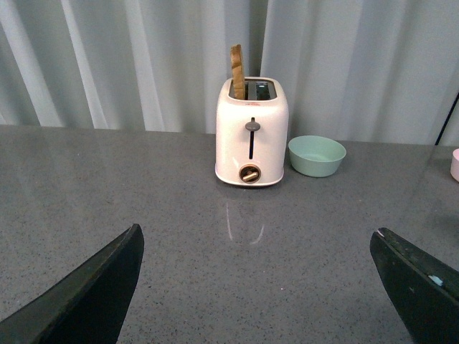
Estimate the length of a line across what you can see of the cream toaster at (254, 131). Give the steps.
True size ~ 12.4 cm
Opposite edges: (216, 131), (287, 132)
Apparent size = sqrt((287 - 216)**2 + (132 - 131)**2) = 71 px
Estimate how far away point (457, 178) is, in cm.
59.0
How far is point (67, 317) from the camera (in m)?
0.061
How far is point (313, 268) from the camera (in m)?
0.394
